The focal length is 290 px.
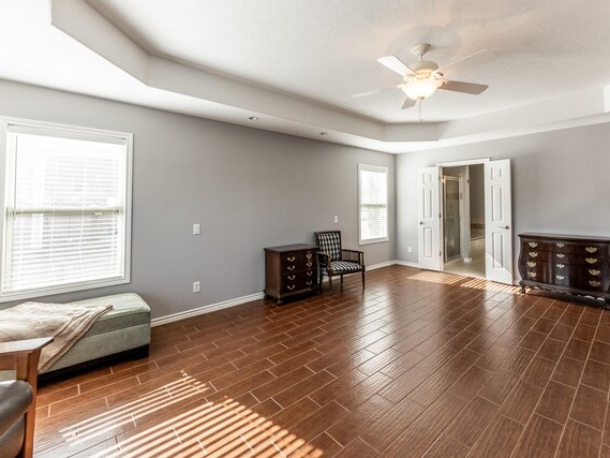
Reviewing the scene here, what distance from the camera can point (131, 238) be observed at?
3197 millimetres

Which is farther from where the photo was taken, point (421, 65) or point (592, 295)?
point (592, 295)

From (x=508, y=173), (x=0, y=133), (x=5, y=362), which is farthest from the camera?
(x=508, y=173)

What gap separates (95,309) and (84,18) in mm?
2192

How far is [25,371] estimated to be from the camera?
1444 mm

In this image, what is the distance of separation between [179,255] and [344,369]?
2.34m

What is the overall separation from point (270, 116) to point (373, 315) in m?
2.79

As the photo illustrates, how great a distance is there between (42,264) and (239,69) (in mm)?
2698

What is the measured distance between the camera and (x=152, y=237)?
11.0ft

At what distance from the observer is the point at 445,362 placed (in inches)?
96.8

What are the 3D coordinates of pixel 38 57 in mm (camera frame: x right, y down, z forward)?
(-2021, -1300, 2233)

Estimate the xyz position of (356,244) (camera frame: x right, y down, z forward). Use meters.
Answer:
(1.02, 0.30, 5.69)

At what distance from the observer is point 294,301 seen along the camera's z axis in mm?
4149

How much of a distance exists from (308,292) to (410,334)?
171 centimetres

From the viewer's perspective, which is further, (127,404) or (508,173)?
(508,173)

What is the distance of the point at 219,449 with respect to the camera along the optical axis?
161 cm

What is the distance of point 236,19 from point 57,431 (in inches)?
119

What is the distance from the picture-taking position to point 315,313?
12.0ft

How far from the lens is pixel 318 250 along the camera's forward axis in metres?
4.50

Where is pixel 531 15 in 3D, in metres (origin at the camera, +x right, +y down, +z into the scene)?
(1.73, -1.63, 2.17)

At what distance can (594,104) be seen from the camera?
11.6ft

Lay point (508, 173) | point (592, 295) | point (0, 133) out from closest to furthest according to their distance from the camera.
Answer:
1. point (0, 133)
2. point (592, 295)
3. point (508, 173)

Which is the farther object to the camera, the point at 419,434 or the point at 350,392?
the point at 350,392
